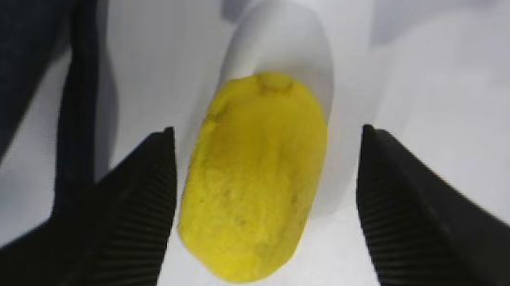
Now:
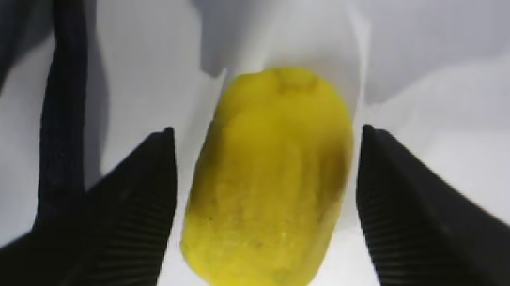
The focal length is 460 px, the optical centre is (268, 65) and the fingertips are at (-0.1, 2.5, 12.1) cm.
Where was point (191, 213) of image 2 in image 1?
[186, 196]
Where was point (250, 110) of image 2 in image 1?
[235, 108]
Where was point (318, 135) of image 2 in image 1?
[292, 129]
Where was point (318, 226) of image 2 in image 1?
[293, 205]
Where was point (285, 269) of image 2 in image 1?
[265, 243]
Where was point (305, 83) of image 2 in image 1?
[282, 86]
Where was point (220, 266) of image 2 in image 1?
[210, 242]
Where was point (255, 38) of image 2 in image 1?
[244, 49]
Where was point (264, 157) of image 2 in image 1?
[246, 147]
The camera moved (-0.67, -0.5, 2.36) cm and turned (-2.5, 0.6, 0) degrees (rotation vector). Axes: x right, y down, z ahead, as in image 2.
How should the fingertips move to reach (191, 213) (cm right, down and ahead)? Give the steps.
Match in image 1: (186, 196)
Lens distortion: small
With the camera's turn undone = (186, 196) rotated by (2.5, -0.6, 0) degrees = (182, 175)
Shift in y = 175 - 213 = -38 px
Pixels from centre = 175 - 65 = 110 px
Depth = (focal length * move down - pixels from centre * move ahead) / shift = (460 * (-0.5) - 110 * 2.36) / (-38) = (-230 - 259.6) / (-38) = -489.6 / (-38) = 12.9 cm
Right of the camera = (x - centre x) * depth / focal length = (191 - 268) * 12.9 / 460 = -2.2 cm
Down from the camera = (y - centre y) * depth / focal length = (213 - 65) * 12.9 / 460 = 4.2 cm
From the fingertips = (right, down, depth) - fingertips = (-2.2, 4.2, 12.9) - (-0.1, 2.5, 12.1) = (-2.1, 1.7, 0.8) cm
Between the fingers? maybe
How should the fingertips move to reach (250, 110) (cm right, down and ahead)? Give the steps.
Match in image 1: (235, 108)
Lens distortion: small
With the camera's turn undone = (235, 108) rotated by (2.5, -0.6, 0) degrees = (230, 88)
Shift in y = 88 - 110 = -22 px
Pixels from centre = 88 - 65 = 23 px
Depth = (focal length * move down - pixels from centre * move ahead) / shift = (460 * (-0.5) - 23 * 2.36) / (-22) = (-230 - 54.28) / (-22) = -284.28 / (-22) = 12.9 cm
Right of the camera = (x - centre x) * depth / focal length = (250 - 268) * 12.9 / 460 = -0.5 cm
Down from the camera = (y - centre y) * depth / focal length = (110 - 65) * 12.9 / 460 = 1.3 cm
From the fingertips = (right, down, depth) - fingertips = (-0.5, 1.3, 12.9) - (-0.1, 2.5, 12.1) = (-0.4, -1.2, 0.8) cm
Between the fingers? maybe
